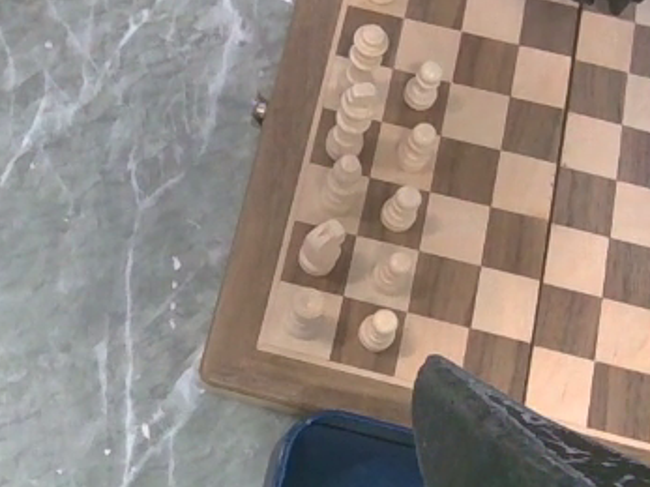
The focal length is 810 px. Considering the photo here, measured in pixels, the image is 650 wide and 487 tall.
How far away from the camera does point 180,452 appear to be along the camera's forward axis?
0.367m

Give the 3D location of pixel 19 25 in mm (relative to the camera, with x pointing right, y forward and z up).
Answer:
(-165, 424, 118)

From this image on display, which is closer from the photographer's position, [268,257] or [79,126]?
[268,257]

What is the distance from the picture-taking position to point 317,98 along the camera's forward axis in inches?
16.07

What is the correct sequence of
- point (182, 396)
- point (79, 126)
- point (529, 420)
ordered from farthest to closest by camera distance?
point (79, 126)
point (182, 396)
point (529, 420)

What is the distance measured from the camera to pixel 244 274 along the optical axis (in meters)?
0.373

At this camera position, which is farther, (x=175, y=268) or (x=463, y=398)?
(x=175, y=268)

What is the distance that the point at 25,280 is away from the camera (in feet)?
1.248

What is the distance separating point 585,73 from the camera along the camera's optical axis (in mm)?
434

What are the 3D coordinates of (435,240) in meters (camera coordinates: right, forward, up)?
(0.050, 0.392, 0.001)

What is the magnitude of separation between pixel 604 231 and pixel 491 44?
4.36 inches

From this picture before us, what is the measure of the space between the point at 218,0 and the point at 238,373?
8.35 inches

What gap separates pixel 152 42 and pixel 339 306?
0.179m

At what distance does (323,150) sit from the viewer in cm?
40.0

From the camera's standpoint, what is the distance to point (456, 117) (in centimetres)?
41.5

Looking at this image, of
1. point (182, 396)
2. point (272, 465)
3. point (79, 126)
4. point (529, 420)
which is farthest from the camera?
point (79, 126)

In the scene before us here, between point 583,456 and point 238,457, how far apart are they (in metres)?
0.288

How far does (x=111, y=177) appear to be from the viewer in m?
0.404

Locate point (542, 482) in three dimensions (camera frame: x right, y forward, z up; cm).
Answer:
(2.4, 9.3, -2.7)

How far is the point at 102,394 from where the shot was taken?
1.212 feet

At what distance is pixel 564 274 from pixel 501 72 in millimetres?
108

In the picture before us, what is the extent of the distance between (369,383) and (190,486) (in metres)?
0.095

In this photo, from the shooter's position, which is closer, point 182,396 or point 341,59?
point 182,396
